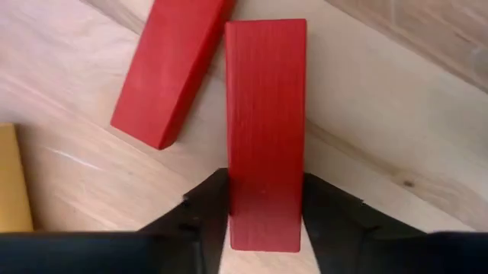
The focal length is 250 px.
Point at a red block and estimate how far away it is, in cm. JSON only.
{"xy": [264, 43], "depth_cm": 8.7}
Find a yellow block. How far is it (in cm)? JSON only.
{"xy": [16, 220], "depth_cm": 11.9}
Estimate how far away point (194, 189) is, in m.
0.08
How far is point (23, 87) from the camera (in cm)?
11.3
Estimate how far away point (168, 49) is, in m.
0.09
